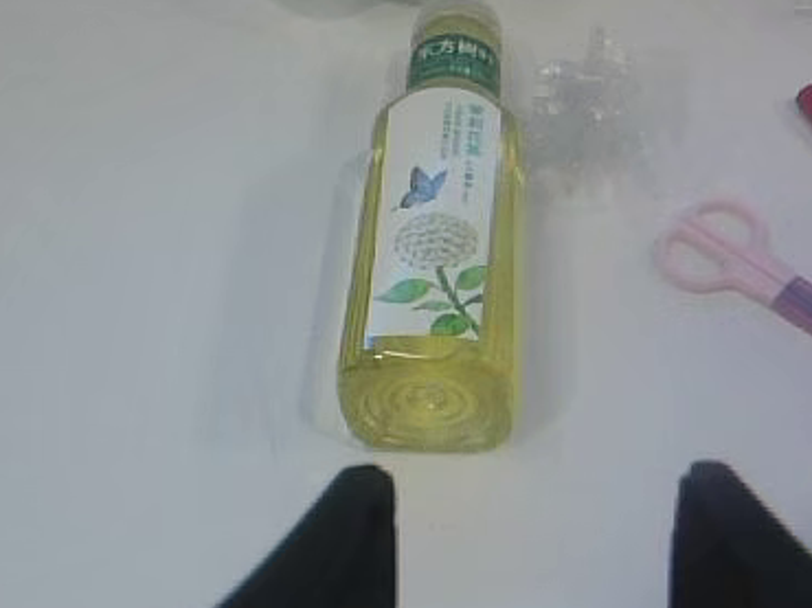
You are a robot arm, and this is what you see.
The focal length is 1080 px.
Turn the image a quarter turn counterclockwise. Which of the pink scissors or the bottle seen at (429,356) would then be further right?
=> The bottle.
Splitting the photo down the middle, which half would be wrong to throw away if the pink scissors is needed, left or right?
=> Right.
A speaker who always confuses left and right asks for 'the right one' of the pink scissors and the bottle seen at (429,356) in this picture. Which do they actually want, the pink scissors or the bottle seen at (429,356)?
=> The bottle.
If this photo were turned upside down, which would then appear lower in it: the bottle seen at (429,356) or the pink scissors?
=> The pink scissors.
